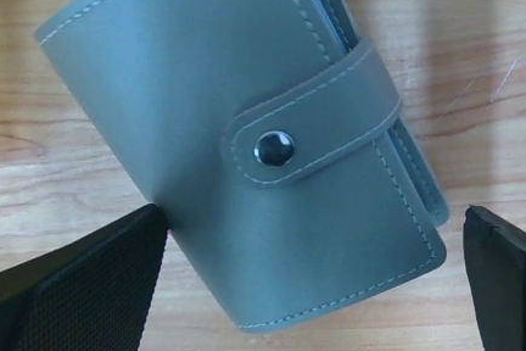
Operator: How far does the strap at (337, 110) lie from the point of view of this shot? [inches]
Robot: 4.9 in.
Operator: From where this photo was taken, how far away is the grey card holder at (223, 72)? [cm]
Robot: 12.6 cm.
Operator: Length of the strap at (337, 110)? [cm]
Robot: 4.3 cm.
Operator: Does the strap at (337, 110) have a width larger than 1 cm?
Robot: Yes.
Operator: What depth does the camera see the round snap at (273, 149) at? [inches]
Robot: 5.0 in.
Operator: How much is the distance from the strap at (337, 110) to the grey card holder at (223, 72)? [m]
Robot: 0.029 m.
